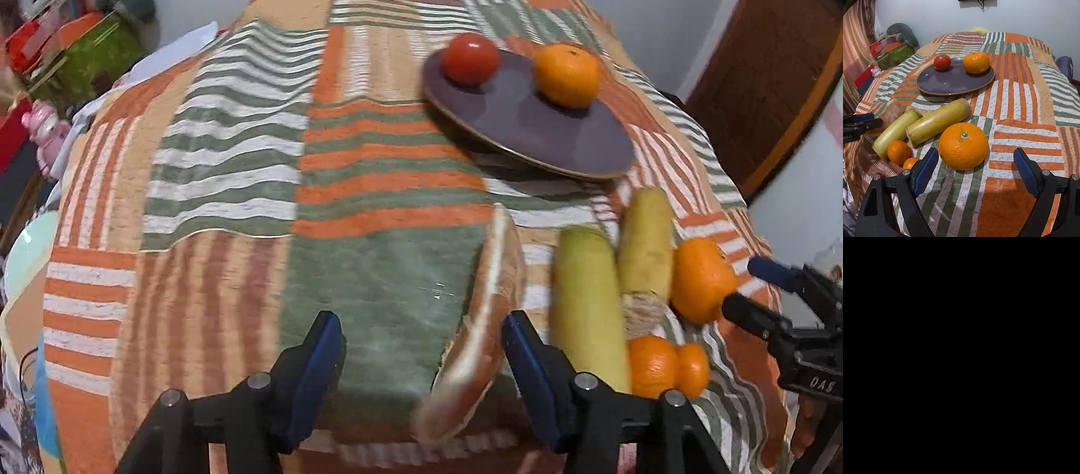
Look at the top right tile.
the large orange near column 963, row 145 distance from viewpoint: 4.8 in
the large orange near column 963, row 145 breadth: 2.4 in
